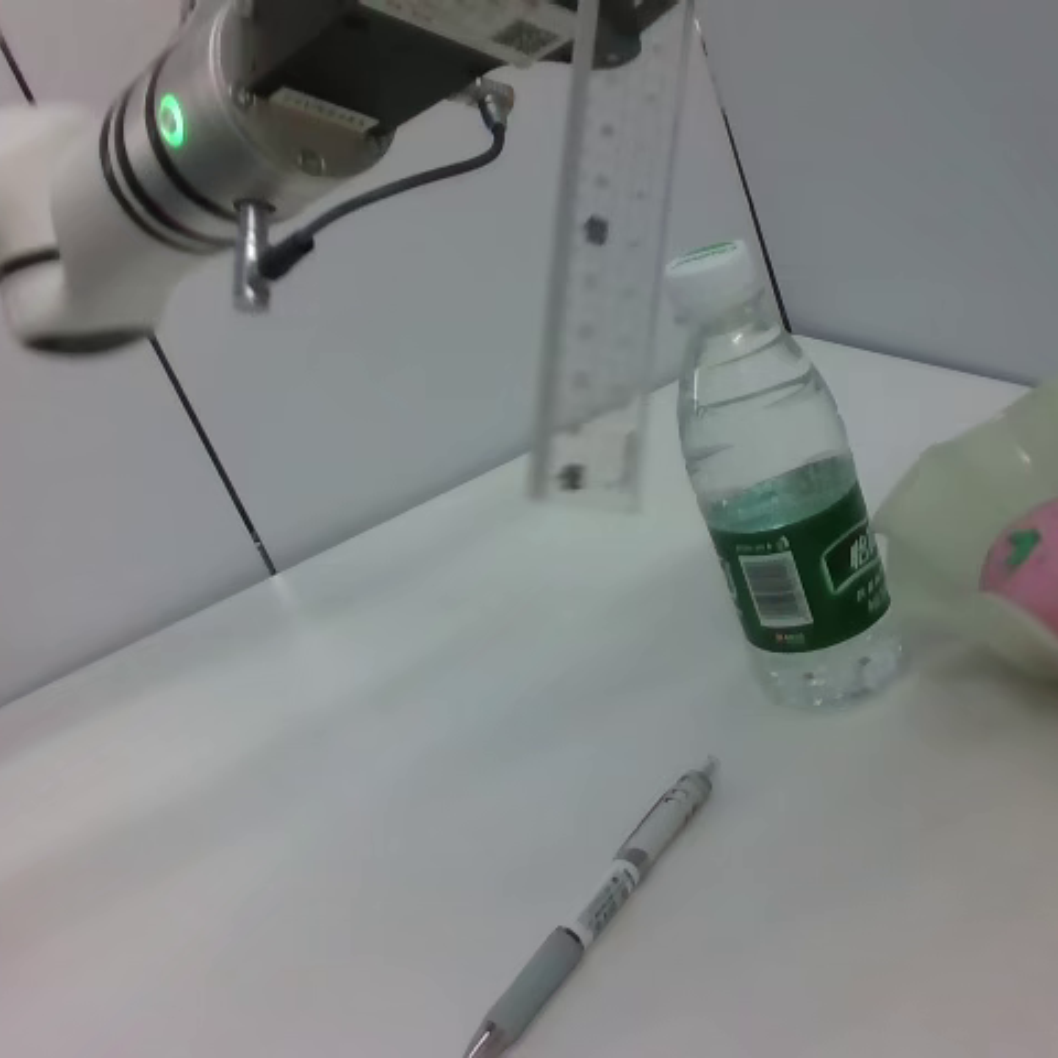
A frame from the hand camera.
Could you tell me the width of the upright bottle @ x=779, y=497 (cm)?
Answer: I'd say 5.7 centimeters.
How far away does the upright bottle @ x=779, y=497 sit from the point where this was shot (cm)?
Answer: It's about 47.7 centimeters away.
